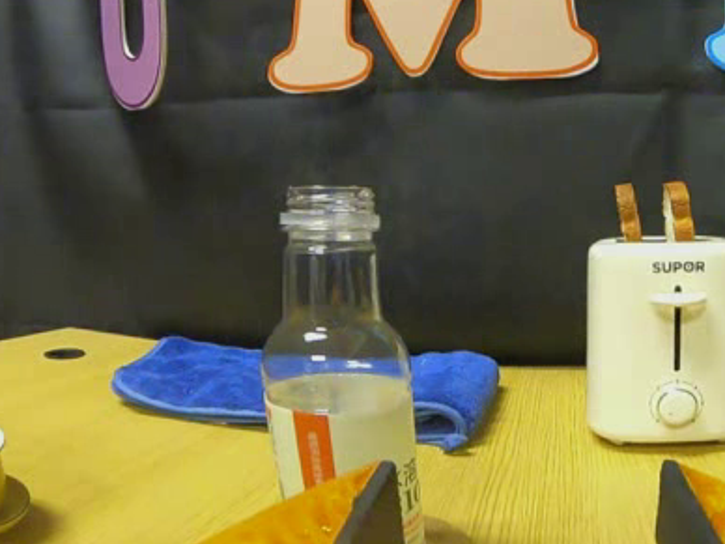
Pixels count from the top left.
how far away is the spot at (694, 427) from the camera in this shot
Measure in mm. Around 347 mm.
Distance from camera to the spot at (722, 32) minus distance to the spot at (623, 354): what is it (mm)? My estimate is 114 mm.
Estimate how far from the lens the spot at (230, 167) is. Measure in mm. Around 745 mm.
What is the distance between the camera and the spot at (182, 343) (mm)? That's 677 mm.
Work out which of the spot at (724, 505) and the spot at (96, 322) is closer to the camera. The spot at (724, 505) is nearer.
